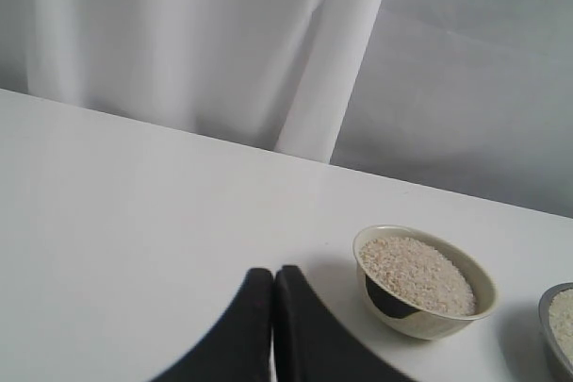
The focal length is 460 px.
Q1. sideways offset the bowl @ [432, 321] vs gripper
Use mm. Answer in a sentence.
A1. To line the gripper up with the bowl @ [432, 321], it needs to move 123 millimetres right.

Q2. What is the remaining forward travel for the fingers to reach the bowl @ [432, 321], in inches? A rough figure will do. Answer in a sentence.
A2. To be level with the bowl @ [432, 321], the gripper must still advance 8 inches.

